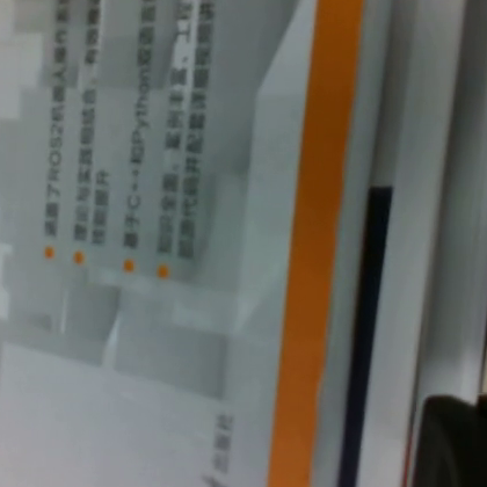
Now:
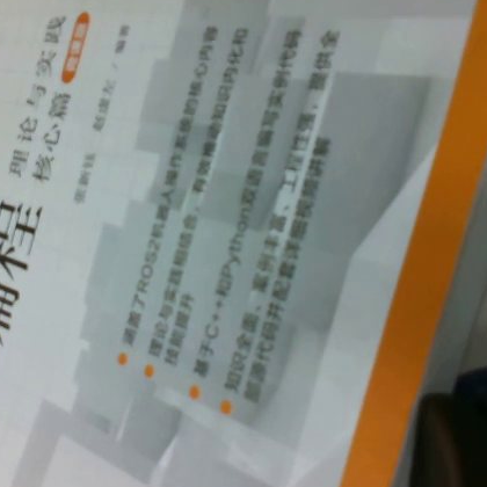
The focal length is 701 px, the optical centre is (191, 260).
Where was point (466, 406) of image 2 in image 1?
on the gripper
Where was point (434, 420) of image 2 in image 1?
on the gripper
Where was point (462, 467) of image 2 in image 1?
on the gripper
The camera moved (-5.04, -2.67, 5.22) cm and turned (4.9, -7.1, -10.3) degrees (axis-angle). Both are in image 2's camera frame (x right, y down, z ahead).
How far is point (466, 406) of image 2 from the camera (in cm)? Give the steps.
In image 1: it moves with the camera, so can't triangulate
Estimated depth ~ 10.9 cm
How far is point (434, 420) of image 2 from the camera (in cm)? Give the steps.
In image 1: it moves with the camera, so can't triangulate
Estimated depth ~ 10.9 cm
